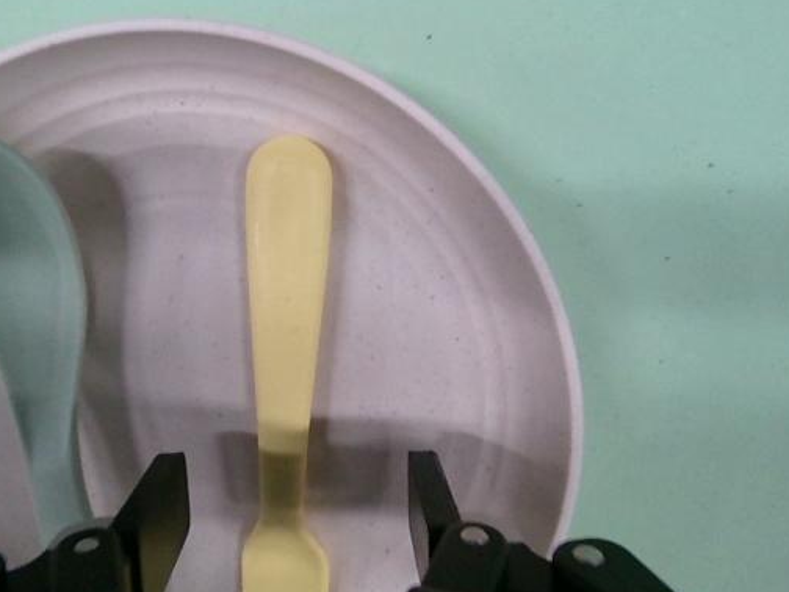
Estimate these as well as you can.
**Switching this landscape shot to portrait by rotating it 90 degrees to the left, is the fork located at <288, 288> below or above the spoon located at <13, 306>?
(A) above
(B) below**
A

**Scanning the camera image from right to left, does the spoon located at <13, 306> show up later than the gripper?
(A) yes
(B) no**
A

